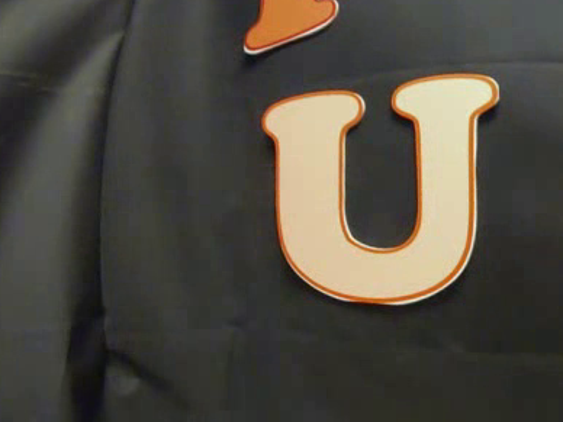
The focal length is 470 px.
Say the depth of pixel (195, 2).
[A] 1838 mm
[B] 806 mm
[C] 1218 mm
B
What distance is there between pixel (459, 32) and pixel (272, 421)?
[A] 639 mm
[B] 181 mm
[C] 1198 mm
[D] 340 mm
A
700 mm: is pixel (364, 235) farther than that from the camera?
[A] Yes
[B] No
B
